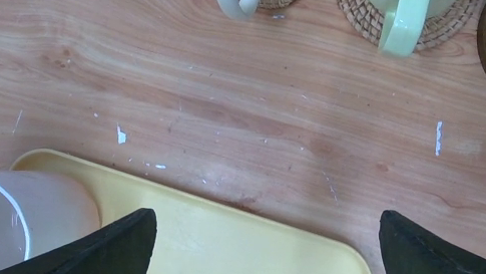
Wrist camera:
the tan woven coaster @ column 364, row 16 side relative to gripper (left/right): Right
